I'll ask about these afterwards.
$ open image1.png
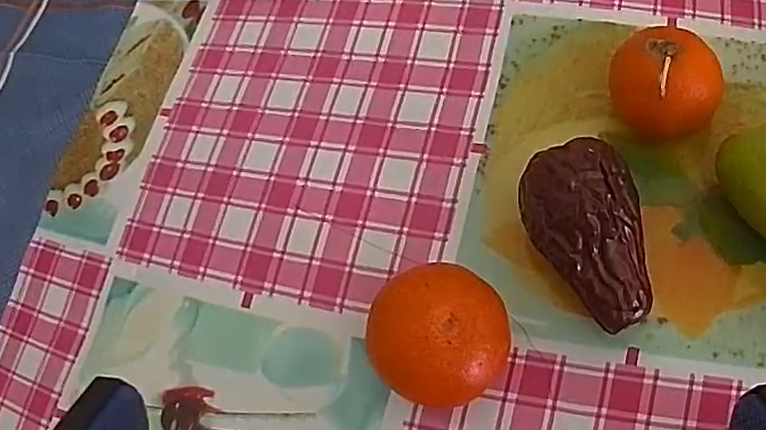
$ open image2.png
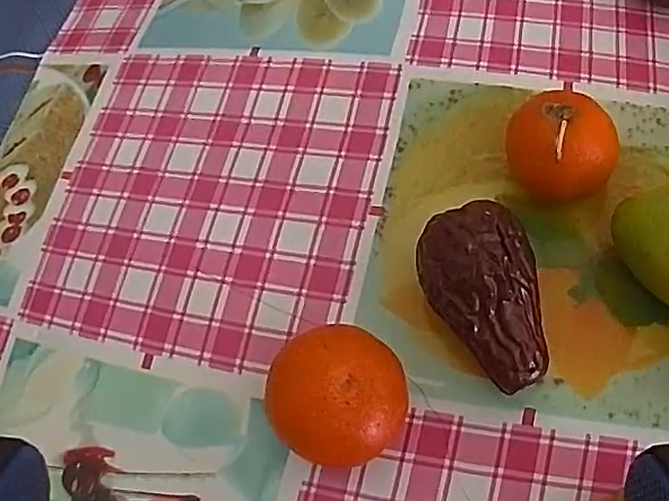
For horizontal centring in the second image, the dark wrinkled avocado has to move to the left.
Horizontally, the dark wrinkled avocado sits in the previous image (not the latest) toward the right.
